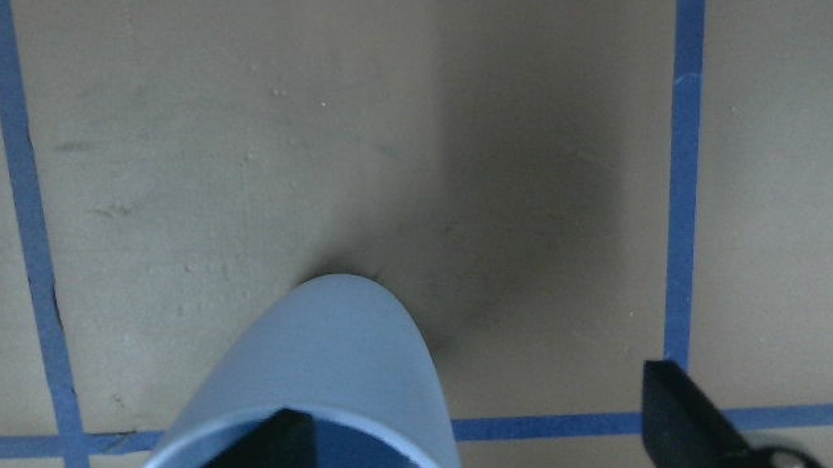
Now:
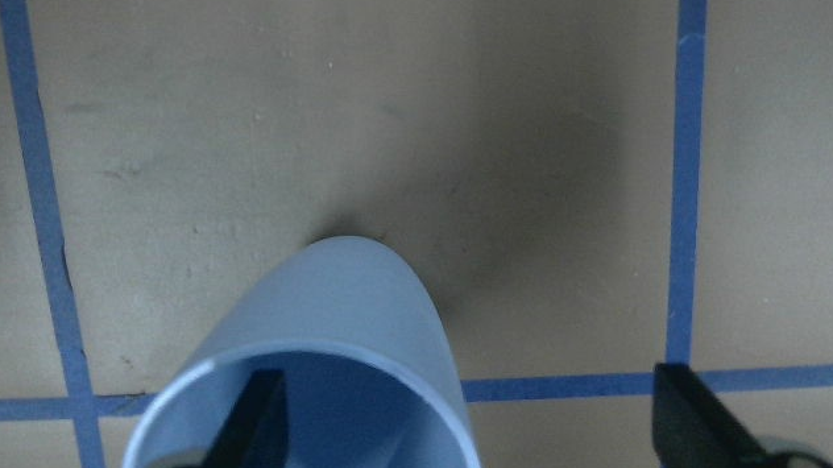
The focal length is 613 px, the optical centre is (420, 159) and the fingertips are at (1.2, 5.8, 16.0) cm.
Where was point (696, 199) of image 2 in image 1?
[692, 240]
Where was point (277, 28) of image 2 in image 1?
[269, 67]
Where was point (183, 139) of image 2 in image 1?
[175, 178]
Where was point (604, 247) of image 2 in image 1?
[600, 287]
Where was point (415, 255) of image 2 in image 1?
[409, 293]
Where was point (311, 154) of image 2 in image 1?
[304, 194]
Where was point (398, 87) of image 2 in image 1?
[391, 127]
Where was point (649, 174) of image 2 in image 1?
[644, 214]
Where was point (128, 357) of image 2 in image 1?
[119, 396]
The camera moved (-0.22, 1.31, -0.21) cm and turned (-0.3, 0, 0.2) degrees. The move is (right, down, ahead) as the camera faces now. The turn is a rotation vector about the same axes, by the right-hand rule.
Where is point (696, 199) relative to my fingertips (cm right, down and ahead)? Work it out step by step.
In image 1: (692, 240)
Lens distortion: small
With the camera's turn undone = (692, 240) rotated by (0.3, 0, -0.2) degrees = (692, 236)
Parallax in y = 236 - 199 = 37 px
Pixels from centre = 236 - 159 = 77 px
Depth = (focal length · move down - pixels from centre · move ahead) / parallax = (613 · 1.31 - 77 · (-0.21)) / 37 = (803.03 - (-16.17)) / 37 = 819.2 / 37 = 22.1 cm
Right of the camera = (x - centre x) · depth / focal length = (696 - 420) · 22.1 / 613 = 10.0 cm
Down from the camera = (y - centre y) · depth / focal length = (199 - 159) · 22.1 / 613 = 1.4 cm
Offset = (right, down, depth) - fingertips = (10.0, 1.4, 22.1) - (1.2, 5.8, 16.0) = (8.8, -4.4, 6.1) cm
If I closed now, would that point be between the fingertips? no
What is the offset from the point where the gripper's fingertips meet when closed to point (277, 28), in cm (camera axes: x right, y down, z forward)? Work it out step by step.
In image 1: (269, 67)
Lens distortion: small
With the camera's turn undone = (269, 67) rotated by (0.3, 0, -0.2) degrees = (269, 64)
Parallax in y = 64 - 28 = 36 px
Pixels from centre = 64 - 159 = -95 px
Depth = (focal length · move down - pixels from centre · move ahead) / parallax = (613 · 1.31 - (-95) · (-0.21)) / 36 = (803.03 - 19.95) / 36 = 783.08 / 36 = 21.8 cm
Right of the camera = (x - centre x) · depth / focal length = (277 - 420) · 21.8 / 613 = -5.1 cm
Down from the camera = (y - centre y) · depth / focal length = (28 - 159) · 21.8 / 613 = -4.7 cm
Offset = (right, down, depth) - fingertips = (-5.1, -4.7, 21.8) - (1.2, 5.8, 16.0) = (-6.3, -10.5, 5.8) cm
If I closed now, would that point be between the fingertips? no
